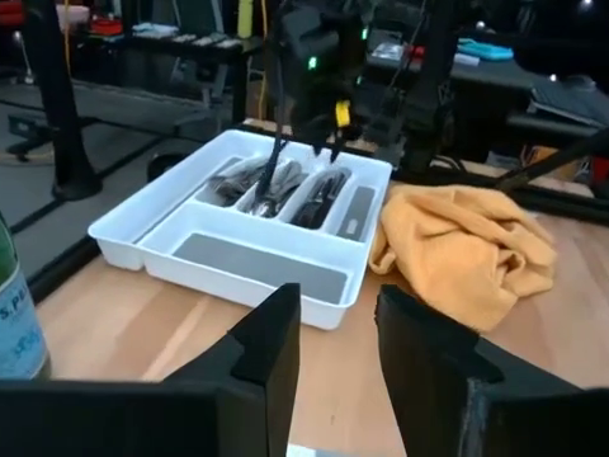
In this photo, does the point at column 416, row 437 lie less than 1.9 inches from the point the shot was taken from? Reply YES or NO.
NO
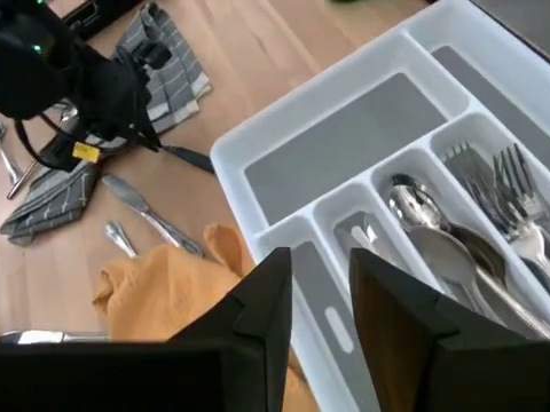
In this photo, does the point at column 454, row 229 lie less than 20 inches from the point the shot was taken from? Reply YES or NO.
YES
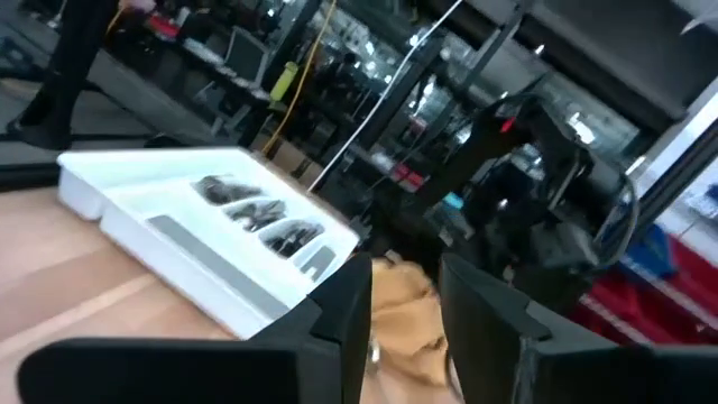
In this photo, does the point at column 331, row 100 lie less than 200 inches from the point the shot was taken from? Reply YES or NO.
YES
